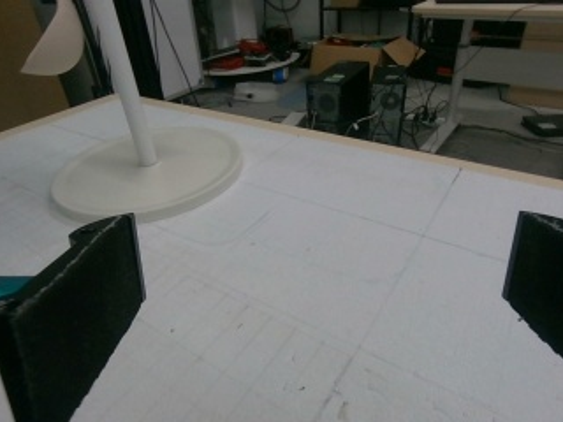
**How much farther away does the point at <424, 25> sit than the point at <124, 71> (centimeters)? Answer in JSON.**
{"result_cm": 202.1}

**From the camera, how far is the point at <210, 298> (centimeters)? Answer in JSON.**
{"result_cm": 27.3}

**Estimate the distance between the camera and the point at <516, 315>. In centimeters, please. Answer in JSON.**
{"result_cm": 24.1}

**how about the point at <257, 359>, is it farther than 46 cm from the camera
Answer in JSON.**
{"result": false}

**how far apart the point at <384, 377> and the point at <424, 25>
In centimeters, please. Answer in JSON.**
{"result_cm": 266.7}

